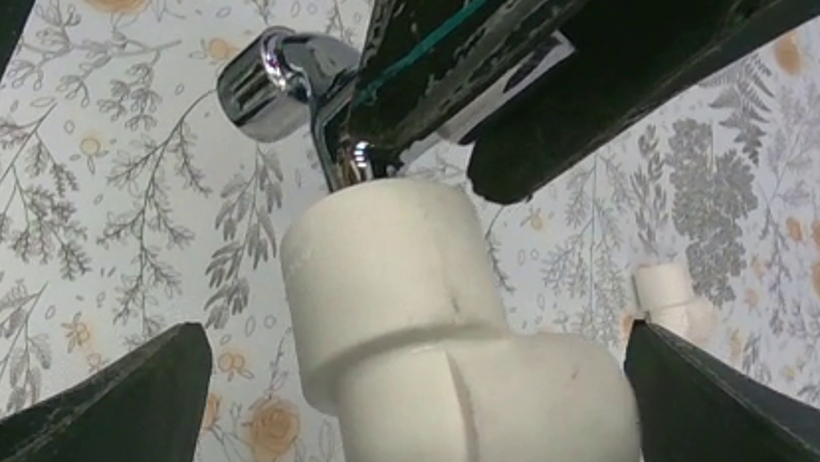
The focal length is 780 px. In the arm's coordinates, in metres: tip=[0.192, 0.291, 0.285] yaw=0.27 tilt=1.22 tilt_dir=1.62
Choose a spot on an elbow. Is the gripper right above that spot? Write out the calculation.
Elbow: at (450, 389)
Going straight down, the gripper lands at: (415, 344)
Error right in the image ≈ -0.013 m, ignoring height (the point only appears right of the landing spot because of the viewpoint)
Error up in the image ≈ -0.012 m
Image right, in the arm's axes = (cos(yaw), sin(yaw)) = (cos(0.27), sin(0.27)) = (0.964, 0.267)
Image up, in the arm's axes = (-sin(yaw), cos(yaw)) = (-0.267, 0.964)
Move = error right × image right + error up × image up = -0.013 × (0.964, 0.267) + (-0.012) × (-0.267, 0.964) = (-0.009, -0.015) m
Goal = tip + move = (0.192, 0.291) + (-0.009, -0.015) = (0.183, 0.276) m
Distance to move = √((-0.009)² + (-0.015)²) = 0.017 m
Lined up (within 0.02 m)? 0.017 < 0.02, so yes
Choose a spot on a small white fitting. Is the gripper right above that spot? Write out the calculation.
Small white fitting: at (668, 300)
Going straight down, the gripper lands at: (415, 344)
Error right in the image ≈ 0.337 m
Error up in the image ≈ 0.087 m
Image right, in the arm's axes = (cos(yaw), sin(yaw)) = (cos(0.27), sin(0.27)) = (0.964, 0.267)
Image up, in the arm's axes = (-sin(yaw), cos(yaw)) = (-0.267, 0.964)
Move = error right × image right + error up × image up = 0.337 × (0.964, 0.267) + 0.087 × (-0.267, 0.964) = (0.302, 0.174) m
Goal = tip + move = (0.192, 0.291) + (0.302, 0.174) = (0.494, 0.465) m
Distance to move = √(0.302² + 0.174²) = 0.349 m
Lined up (within 0.02 m)? 0.349 ≥ 0.02, so no
